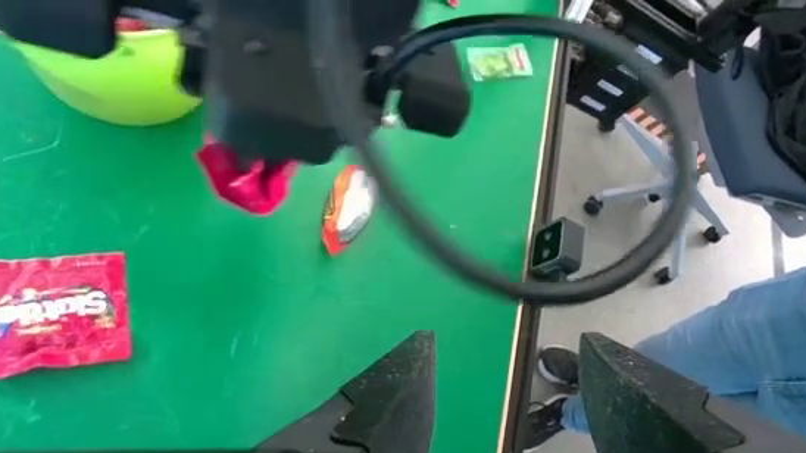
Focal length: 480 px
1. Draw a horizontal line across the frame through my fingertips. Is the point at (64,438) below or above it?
Below.
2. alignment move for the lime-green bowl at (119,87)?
Left: 0.228 m, up: 0.062 m.
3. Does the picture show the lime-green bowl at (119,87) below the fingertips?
No.
